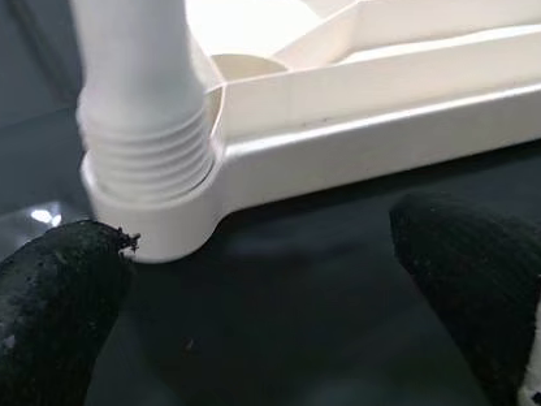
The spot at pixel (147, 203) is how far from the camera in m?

0.174 meters

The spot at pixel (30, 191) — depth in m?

0.233 meters

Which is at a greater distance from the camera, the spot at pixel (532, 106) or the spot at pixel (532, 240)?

The spot at pixel (532, 106)

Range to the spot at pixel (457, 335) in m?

0.086 meters

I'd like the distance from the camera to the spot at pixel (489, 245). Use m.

0.077 meters

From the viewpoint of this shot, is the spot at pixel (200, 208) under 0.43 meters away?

Yes

